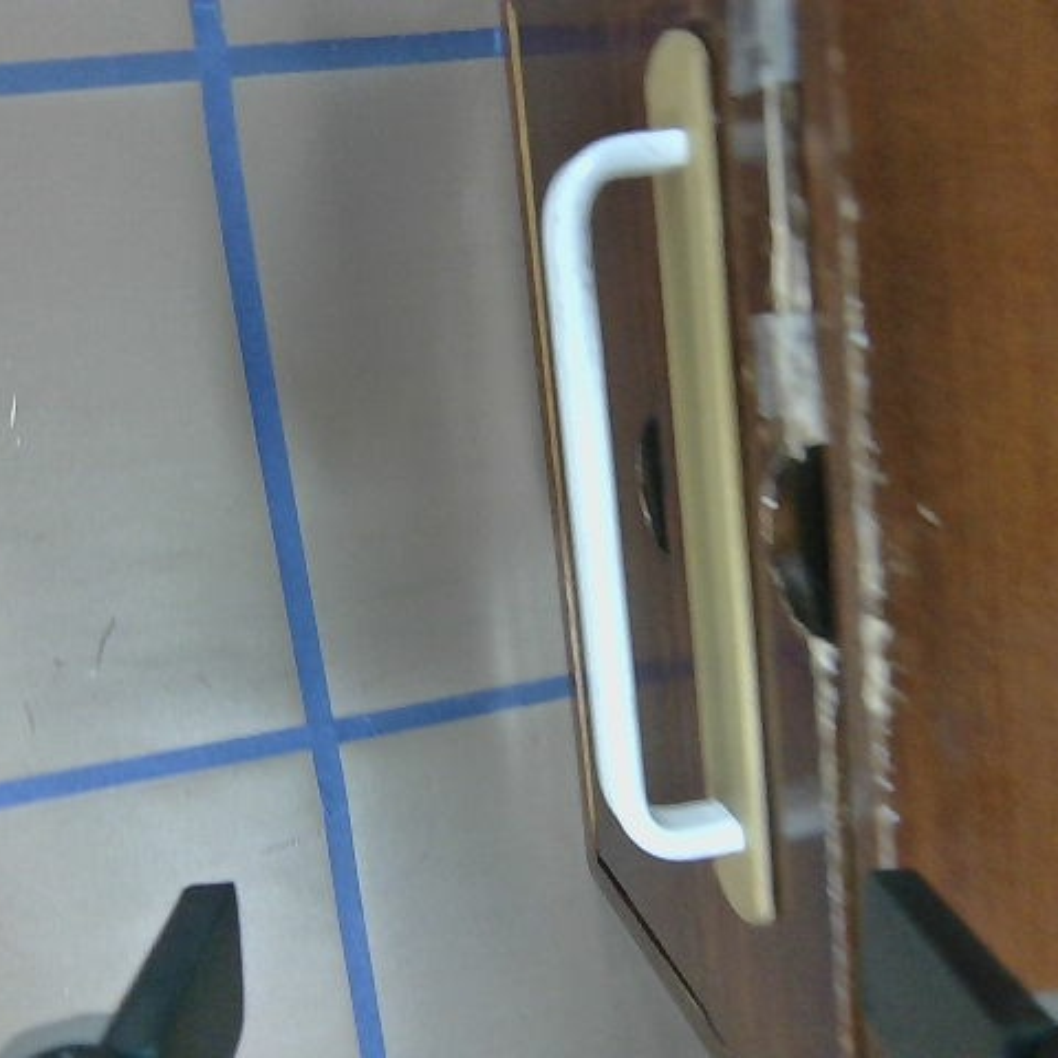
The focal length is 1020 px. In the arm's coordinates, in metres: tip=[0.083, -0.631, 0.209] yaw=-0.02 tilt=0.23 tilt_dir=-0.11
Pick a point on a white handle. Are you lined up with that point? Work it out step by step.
White handle: at (695, 827)
Spot straight below the gripper: (361, 609)
Gap right in the picture ≈ 0.058 m
Gap up in the picture ≈ -0.024 m
Picture right, in the arm's axes = (cos(yaw), sin(yaw)) = (cos(-0.02), sin(-0.02)) = (1.000, -0.020)
Picture up, in the arm's axes = (-sin(yaw), cos(yaw)) = (0.020, 1.000)
Move = gap right × picture right + gap up × picture up = 0.058 × (1.000, -0.020) + (-0.024) × (0.020, 1.000) = (0.058, -0.025) m
Target = tip + move = (0.083, -0.631) + (0.058, -0.025) = (0.141, -0.656) m
Length of the move = √(0.058² + (-0.025)²) = 0.063 m
Lined up (within 0.02 m)? 0.063 ≥ 0.02, so no
